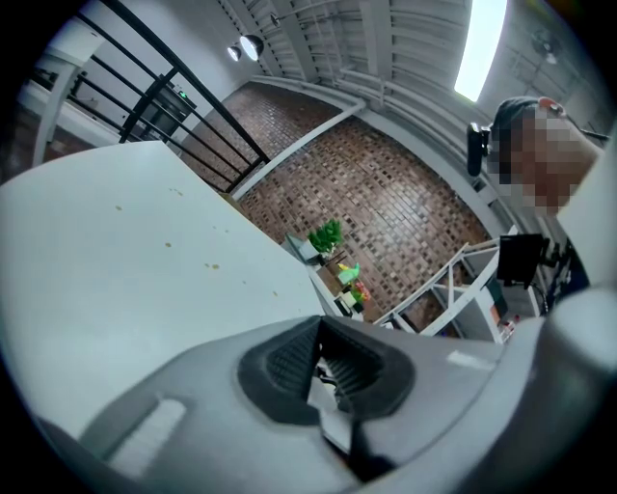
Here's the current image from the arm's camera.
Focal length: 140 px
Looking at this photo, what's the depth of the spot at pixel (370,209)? 1354 millimetres or so.
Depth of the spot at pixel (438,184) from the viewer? About 1185 millimetres from the camera.
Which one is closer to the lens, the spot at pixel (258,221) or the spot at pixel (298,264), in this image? Closer: the spot at pixel (298,264)
